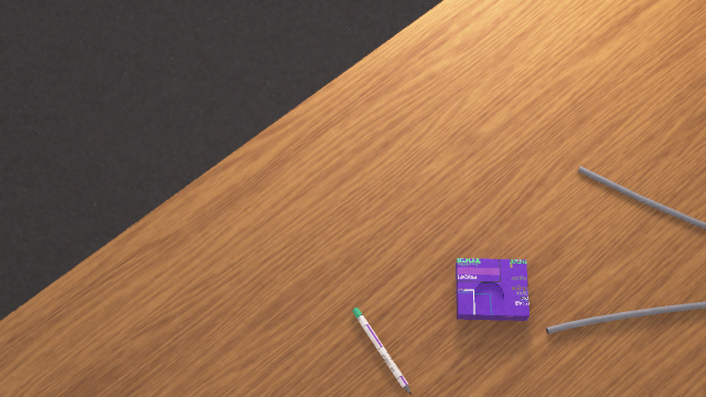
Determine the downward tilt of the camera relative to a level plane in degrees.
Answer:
~66 degrees
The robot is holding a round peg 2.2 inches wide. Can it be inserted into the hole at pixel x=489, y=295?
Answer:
no
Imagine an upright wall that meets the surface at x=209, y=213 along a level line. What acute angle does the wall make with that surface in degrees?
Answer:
~90 degrees
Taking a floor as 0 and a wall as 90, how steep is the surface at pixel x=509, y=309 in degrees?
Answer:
~2 degrees
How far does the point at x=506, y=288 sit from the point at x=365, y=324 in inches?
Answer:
~5.9 inches
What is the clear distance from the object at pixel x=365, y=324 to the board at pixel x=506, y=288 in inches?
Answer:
~3.2 inches
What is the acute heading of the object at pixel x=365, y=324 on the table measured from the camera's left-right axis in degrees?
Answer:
~58 degrees
